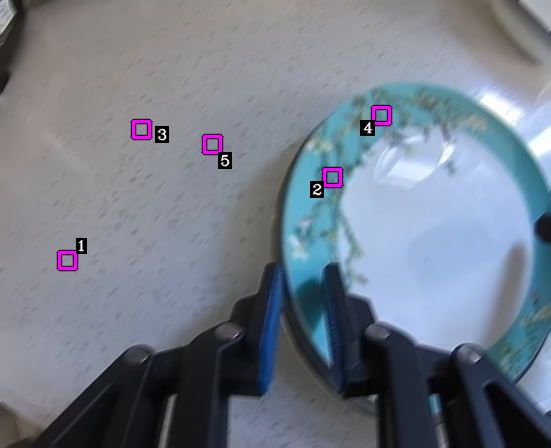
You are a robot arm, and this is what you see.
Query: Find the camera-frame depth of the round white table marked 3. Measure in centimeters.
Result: 18.3 cm
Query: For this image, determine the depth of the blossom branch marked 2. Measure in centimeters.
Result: 16.9 cm
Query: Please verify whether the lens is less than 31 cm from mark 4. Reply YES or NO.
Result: YES
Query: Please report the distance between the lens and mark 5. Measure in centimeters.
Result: 18.2 cm
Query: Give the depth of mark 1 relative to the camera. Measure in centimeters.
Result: 16.2 cm
